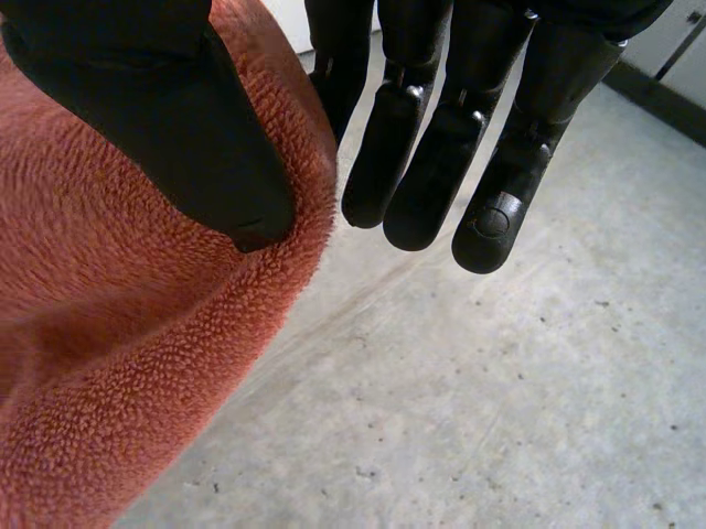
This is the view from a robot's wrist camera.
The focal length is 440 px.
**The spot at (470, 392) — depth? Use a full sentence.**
The camera sees the spot at (470, 392) at a depth of 61.8 centimetres.

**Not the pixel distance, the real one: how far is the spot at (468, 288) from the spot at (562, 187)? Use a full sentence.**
In the real scene, the spot at (468, 288) and the spot at (562, 187) are separated by 37.8 centimetres, point to point.

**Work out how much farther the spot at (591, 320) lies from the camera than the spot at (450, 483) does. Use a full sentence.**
Depth-wise, the spot at (591, 320) exceeds the spot at (450, 483) by 19.0 centimetres.

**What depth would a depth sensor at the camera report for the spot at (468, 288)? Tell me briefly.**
The spot at (468, 288) sits 72.4 centimetres from the camera.

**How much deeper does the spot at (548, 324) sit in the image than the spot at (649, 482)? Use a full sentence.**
Relative to the camera, the spot at (548, 324) is deeper than the spot at (649, 482) by 12.2 centimetres.

